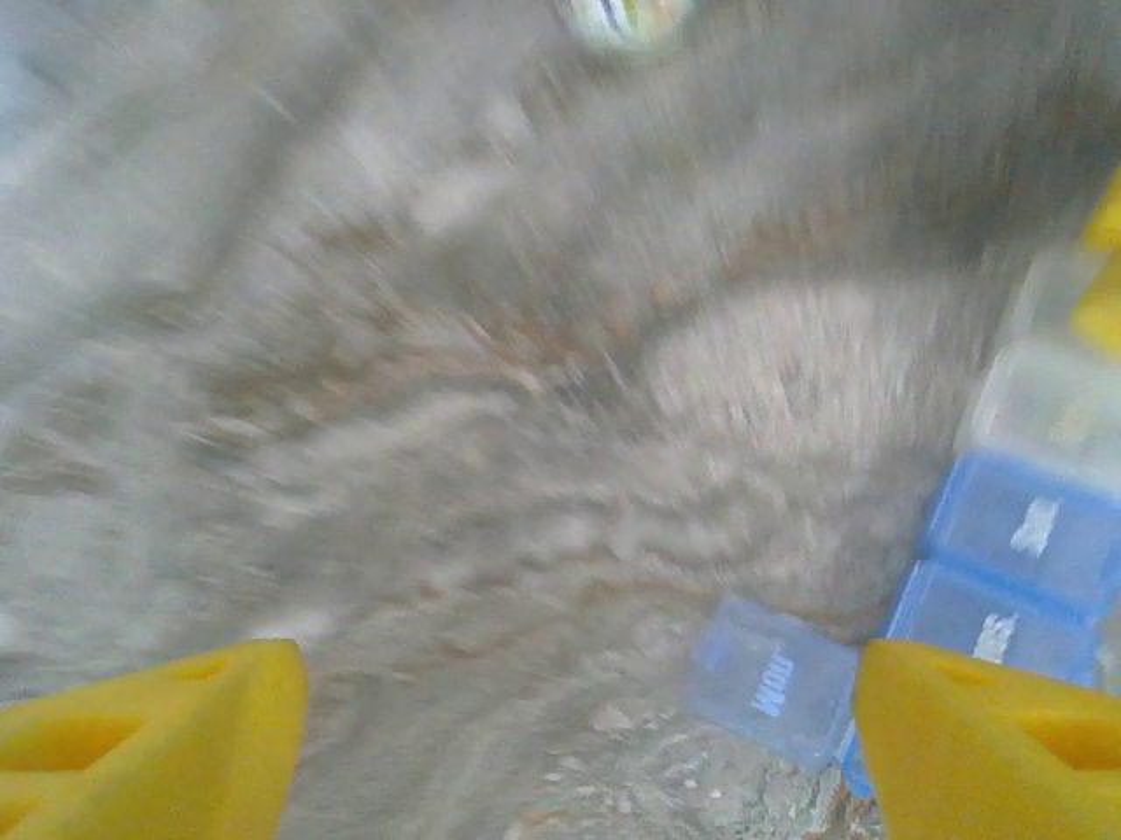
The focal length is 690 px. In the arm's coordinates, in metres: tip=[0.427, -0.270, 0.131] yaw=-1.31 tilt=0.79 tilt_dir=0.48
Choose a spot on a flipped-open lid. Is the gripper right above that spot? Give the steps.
Flipped-open lid: at (771, 674)
Where the gripper would land: (661, 662)
Offset right in the image ≈ 0.028 m
Offset up in the image ≈ -0.002 m
Image right, in the arm's axes = (cos(yaw), sin(yaw)) = (cos(-1.31), sin(-1.31)) = (0.258, -0.966)
Image up, in the arm's axes = (-sin(yaw), cos(yaw)) = (0.966, 0.258)
Move = offset right × image right + offset up × image up = 0.028 × (0.258, -0.966) + (-0.002) × (0.966, 0.258) = (0.005, -0.028) m
Goal = tip + move = (0.427, -0.270) + (0.005, -0.028) = (0.432, -0.298) m
Length of the move = √(0.005² + (-0.028)²) = 0.028 m
Lined up (within 0.02 m)? 0.028 ≥ 0.02, so no
